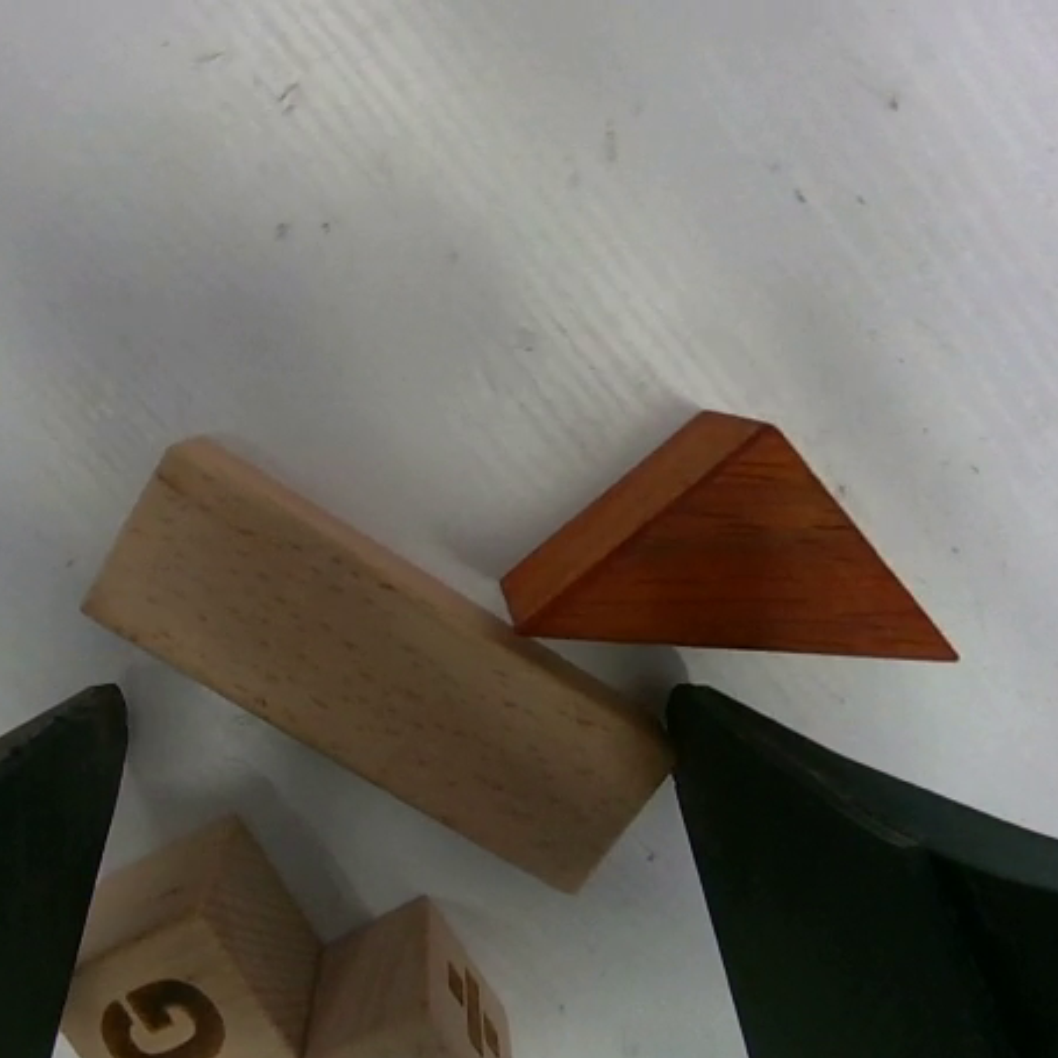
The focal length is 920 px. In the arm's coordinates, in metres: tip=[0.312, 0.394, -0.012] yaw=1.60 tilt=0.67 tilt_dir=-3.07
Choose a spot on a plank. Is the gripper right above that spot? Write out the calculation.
Plank: pixel (377, 691)
Going straight down, the gripper lands at: (403, 682)
Offset right in the image ≈ -0.003 m
Offset up in the image ≈ 0.004 m
Image right, in the arm's axes = (cos(yaw), sin(yaw)) = (cos(1.60), sin(1.60)) = (-0.029, 1.000)
Image up, in the arm's axes = (-sin(yaw), cos(yaw)) = (-1.000, -0.029)
Move = offset right × image right + offset up × image up = -0.003 × (-0.029, 1.000) + 0.004 × (-1.000, -0.029) = (-0.004, -0.003) m
Goal = tip + move = (0.312, 0.394) + (-0.004, -0.003) = (0.308, 0.391) m
Distance to move = √((-0.004)² + (-0.003)²) = 0.005 m
Lined up (within 0.02 m)? 0.005 < 0.02, so yes
